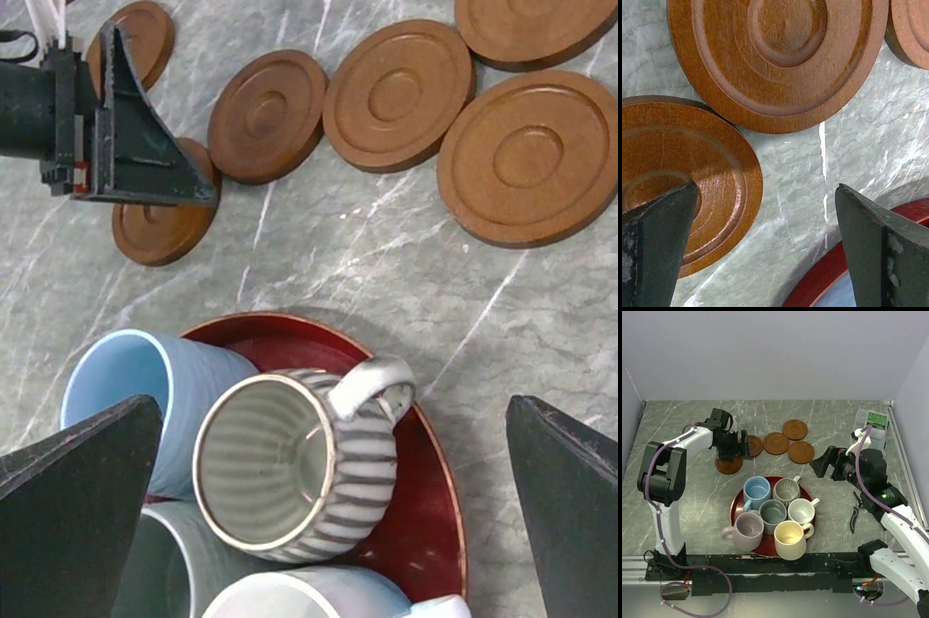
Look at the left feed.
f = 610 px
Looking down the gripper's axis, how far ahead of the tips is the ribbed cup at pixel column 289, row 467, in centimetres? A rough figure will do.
9
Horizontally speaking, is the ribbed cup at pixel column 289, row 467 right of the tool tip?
No
